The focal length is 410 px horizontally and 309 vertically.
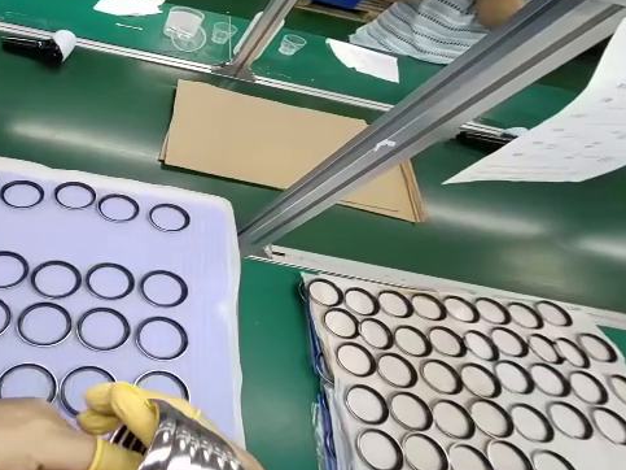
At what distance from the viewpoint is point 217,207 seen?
0.571m

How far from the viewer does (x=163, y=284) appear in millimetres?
462

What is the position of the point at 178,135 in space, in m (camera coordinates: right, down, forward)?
(-0.233, -0.256, 0.784)

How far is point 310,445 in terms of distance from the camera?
61.4 cm

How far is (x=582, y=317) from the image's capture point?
3.421ft

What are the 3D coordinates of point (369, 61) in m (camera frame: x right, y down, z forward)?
(0.174, -0.701, 1.417)

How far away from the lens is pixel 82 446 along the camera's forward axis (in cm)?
16.4

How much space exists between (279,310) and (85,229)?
0.350 m

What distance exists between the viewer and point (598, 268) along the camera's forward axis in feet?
5.741

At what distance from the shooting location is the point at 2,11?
74.7 cm

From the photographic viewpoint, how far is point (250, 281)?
26.88 inches

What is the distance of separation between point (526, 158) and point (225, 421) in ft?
1.278

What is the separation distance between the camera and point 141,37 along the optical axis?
3.064 ft

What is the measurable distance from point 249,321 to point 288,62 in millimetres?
960

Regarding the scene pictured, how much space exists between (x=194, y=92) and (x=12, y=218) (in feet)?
2.148

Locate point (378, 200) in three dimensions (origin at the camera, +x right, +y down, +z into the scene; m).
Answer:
(0.121, -0.097, 1.008)
